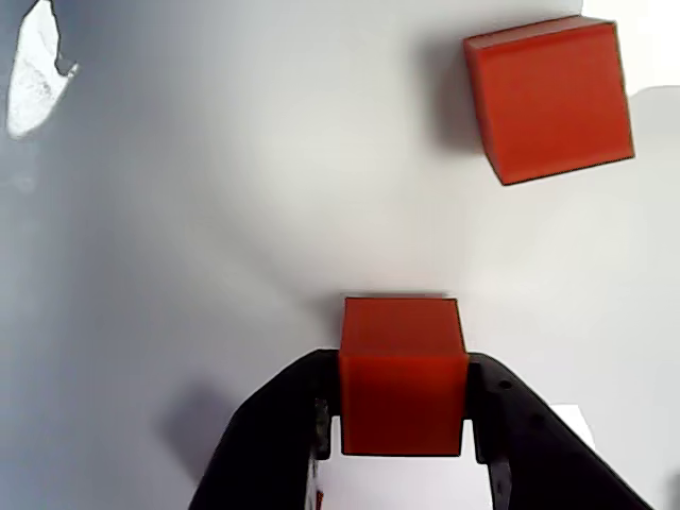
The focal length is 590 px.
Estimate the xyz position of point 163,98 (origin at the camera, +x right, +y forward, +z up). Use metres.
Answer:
(-0.042, 0.101, 0.029)

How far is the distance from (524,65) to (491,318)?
0.183 ft

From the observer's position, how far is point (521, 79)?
8.2 centimetres

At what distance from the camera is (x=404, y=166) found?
0.106m

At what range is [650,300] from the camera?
11.7 centimetres

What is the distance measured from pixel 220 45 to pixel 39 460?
0.446ft

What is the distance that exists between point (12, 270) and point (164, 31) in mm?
72

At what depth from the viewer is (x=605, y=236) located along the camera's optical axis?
112 mm

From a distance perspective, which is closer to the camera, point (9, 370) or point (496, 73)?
point (496, 73)

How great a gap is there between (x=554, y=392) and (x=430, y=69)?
0.077m

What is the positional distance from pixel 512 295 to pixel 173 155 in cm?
7.3

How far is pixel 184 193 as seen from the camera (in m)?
0.109

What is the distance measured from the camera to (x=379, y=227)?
0.111 metres

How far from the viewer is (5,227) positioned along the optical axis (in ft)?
0.370

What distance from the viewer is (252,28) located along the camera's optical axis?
9.6 cm

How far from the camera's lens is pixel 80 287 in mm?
118

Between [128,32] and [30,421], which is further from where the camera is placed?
[30,421]

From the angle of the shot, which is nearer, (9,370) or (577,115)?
(577,115)

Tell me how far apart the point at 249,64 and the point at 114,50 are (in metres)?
0.030

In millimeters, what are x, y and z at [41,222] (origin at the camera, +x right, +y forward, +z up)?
(-78, 112, 7)

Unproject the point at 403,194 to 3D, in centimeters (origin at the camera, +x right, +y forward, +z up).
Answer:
(0.4, 10.9, 1.1)
